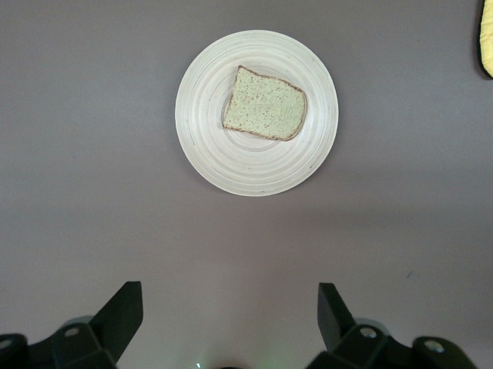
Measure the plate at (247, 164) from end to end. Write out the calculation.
Physical span ≈ 30.0 cm
Endpoints: (256, 30), (256, 195)
Apparent span = 195 - 30 = 165 px
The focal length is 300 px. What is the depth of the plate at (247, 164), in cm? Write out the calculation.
Distance = focal length · physical span / apparent span = 300 · 30.0 / 165 = 54.5 cm
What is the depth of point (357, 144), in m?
0.593
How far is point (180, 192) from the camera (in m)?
0.623
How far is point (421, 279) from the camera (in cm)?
63.6
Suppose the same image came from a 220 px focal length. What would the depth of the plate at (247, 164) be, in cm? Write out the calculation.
Distance = focal length · physical span / apparent span = 220 · 30.0 / 165 = 40.0 cm
